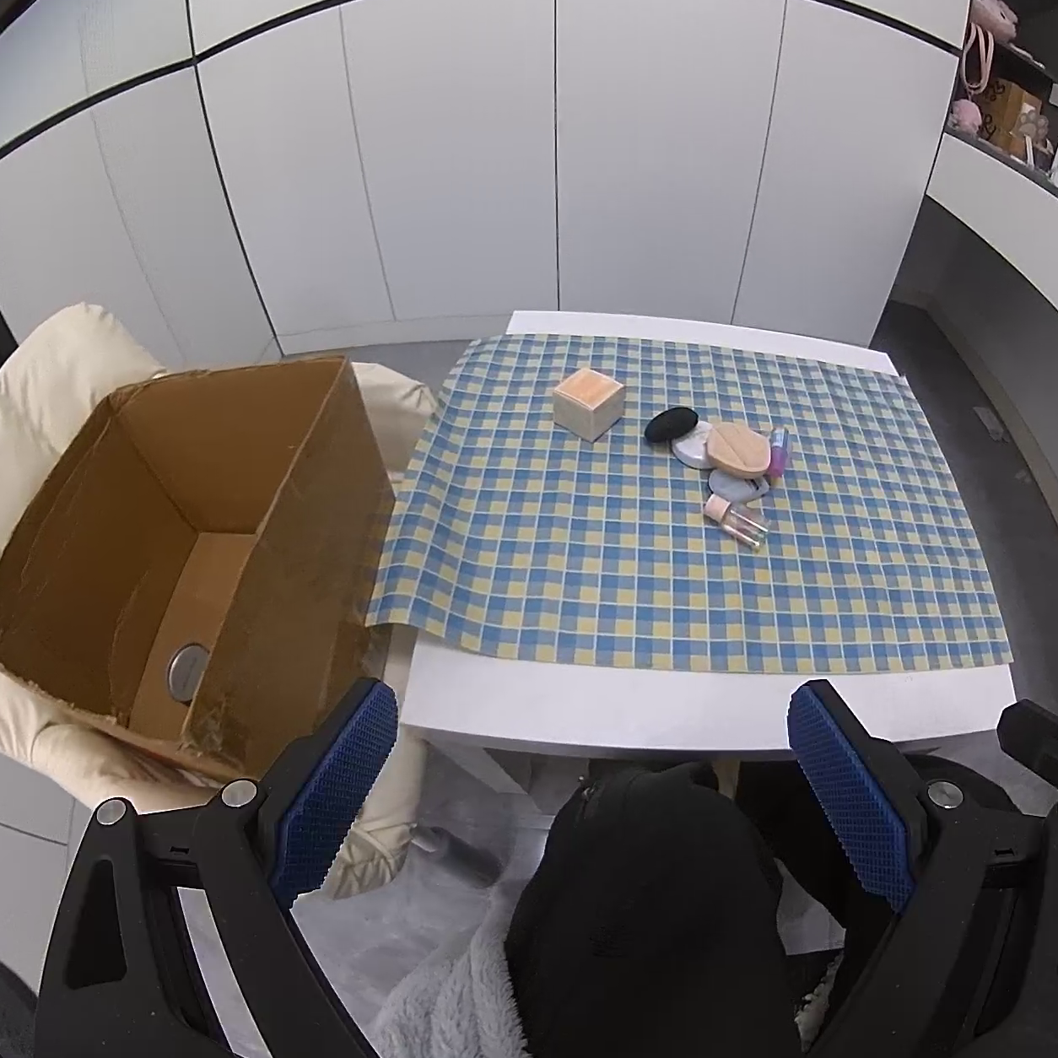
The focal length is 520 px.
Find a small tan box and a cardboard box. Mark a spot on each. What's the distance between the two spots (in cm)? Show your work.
Small tan box: at (586, 400), depth ≈ 49.7 cm
Cardboard box: at (221, 510), depth ≈ 47.0 cm
Offset in the image plane ≈ 41.7 cm
Depth offset = 49.7 − 47.0 = 2.7 cm
Total distance = √(offset in the image plane² + depth offset²) = √(41.7² + 2.7²) = 41.8 cm
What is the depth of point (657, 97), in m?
0.820
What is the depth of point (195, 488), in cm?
44.0
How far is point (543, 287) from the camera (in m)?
1.283
